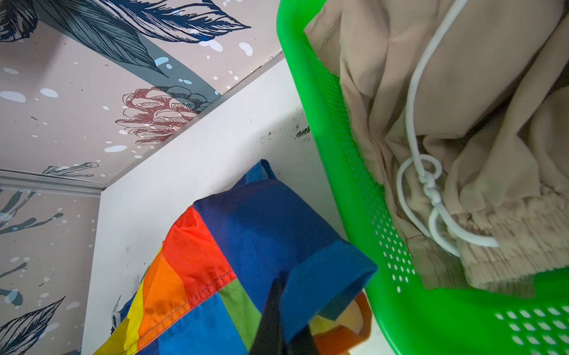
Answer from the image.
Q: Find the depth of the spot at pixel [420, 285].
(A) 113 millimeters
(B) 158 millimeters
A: (B)
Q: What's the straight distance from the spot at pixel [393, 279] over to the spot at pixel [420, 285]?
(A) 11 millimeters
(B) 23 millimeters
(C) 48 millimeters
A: (C)
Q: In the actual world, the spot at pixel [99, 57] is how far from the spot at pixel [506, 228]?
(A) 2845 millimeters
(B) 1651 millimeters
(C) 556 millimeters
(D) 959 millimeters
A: (C)
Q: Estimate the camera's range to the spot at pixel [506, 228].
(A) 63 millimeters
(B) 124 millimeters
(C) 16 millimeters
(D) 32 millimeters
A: (B)
